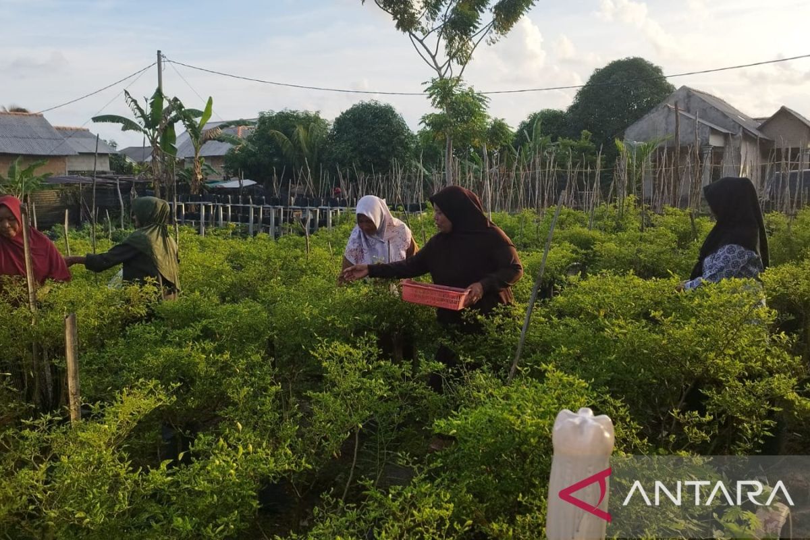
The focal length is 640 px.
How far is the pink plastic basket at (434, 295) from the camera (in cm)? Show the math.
Opposite edges: (400, 290), (465, 301)
Real size: about 36.1 cm
Size in pixels = sqrt((465 - 400)^2 + (301 - 290)^2) = 66 px
Distance = focal length * real size / size in pixels = 640 * 36.1 / 66 = 350.1 cm
